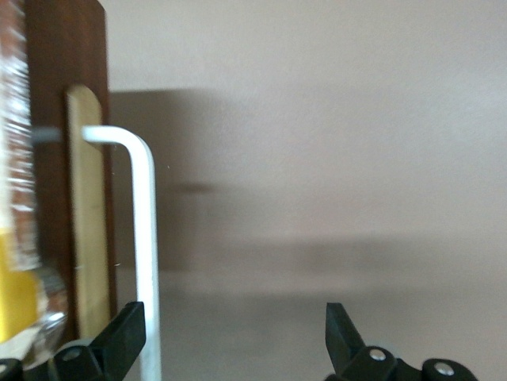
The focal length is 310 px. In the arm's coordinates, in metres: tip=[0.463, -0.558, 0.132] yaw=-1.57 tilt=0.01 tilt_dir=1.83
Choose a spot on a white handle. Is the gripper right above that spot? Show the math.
White handle: at (93, 134)
Going straight down, the gripper lands at: (247, 243)
Offset right in the image ~ -0.069 m
Offset up in the image ~ 0.093 m
Image right, in the arm's axes = (cos(yaw), sin(yaw)) = (cos(-1.57), sin(-1.57)) = (0.001, -1.000)
Image up, in the arm's axes = (-sin(yaw), cos(yaw)) = (1.000, 0.001)
Move = offset right * image right + offset up * image up = -0.069 * (0.001, -1.000) + 0.093 * (1.000, 0.001) = (0.093, 0.069) m
New position = tip + move = (0.463, -0.558) + (0.093, 0.069) = (0.556, -0.489) m
Length of the move = sqrt(0.093**2 + 0.069**2) = 0.116 m
Lined up (within 0.02 m)? 0.116 >= 0.02, so no
